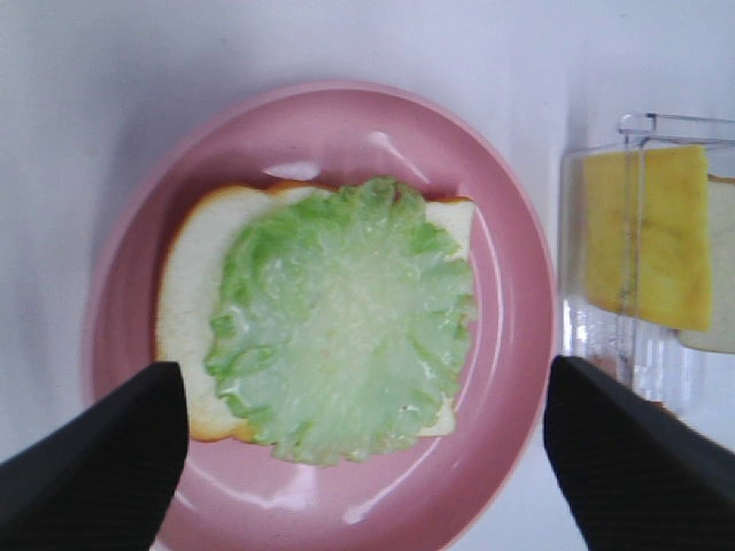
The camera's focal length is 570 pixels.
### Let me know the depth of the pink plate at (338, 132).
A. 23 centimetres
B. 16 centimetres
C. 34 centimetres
A.

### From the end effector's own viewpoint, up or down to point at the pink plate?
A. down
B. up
B.

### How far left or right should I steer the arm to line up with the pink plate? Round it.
left: 1 centimetre

